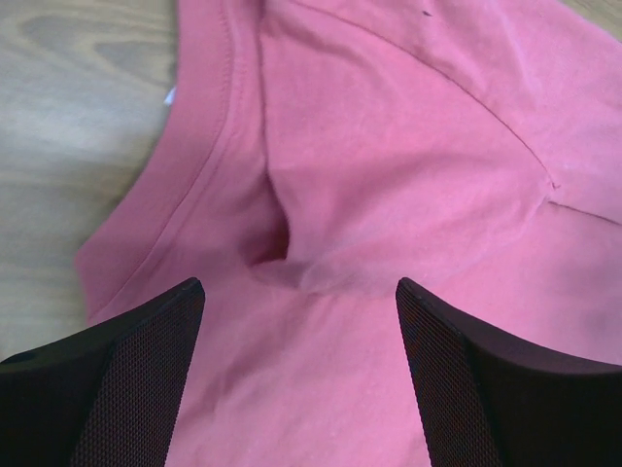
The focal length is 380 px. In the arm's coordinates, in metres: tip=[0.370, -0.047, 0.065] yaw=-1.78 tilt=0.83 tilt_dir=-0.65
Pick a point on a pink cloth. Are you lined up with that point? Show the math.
Pink cloth: pixel (353, 146)
Where the gripper would land if lowered straight down: (261, 263)
Gap right in the picture ~ 0.052 m
Gap up in the picture ~ 0.059 m
Picture right, in the arm's axes = (cos(yaw), sin(yaw)) = (cos(-1.78), sin(-1.78)) = (-0.208, -0.978)
Picture up, in the arm's axes = (-sin(yaw), cos(yaw)) = (0.978, -0.208)
Move = gap right * picture right + gap up * picture up = 0.052 * (-0.208, -0.978) + 0.059 * (0.978, -0.208) = (0.047, -0.063) m
Target = tip + move = (0.370, -0.047) + (0.047, -0.063) = (0.417, -0.110) m
Distance to move = sqrt(0.047**2 + (-0.063)**2) = 0.079 m
Lined up (within 0.02 m)? 0.079 >= 0.02, so no
